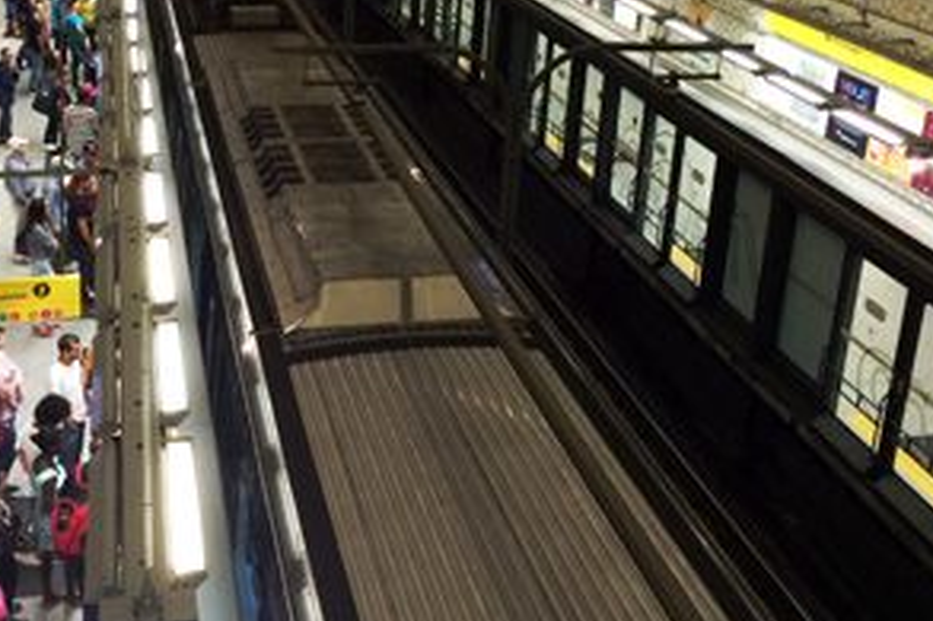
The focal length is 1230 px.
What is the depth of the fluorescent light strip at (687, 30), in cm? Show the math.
Opposite edges: (665, 21), (708, 40)
True span ≈ 32.4 cm
Span in the image = √((708 − 665)² + (40 − 21)²) = 47 px
Depth = focal length × true span ÷ span in the image = 1230 × 32.4 ÷ 47 = 847.9 cm
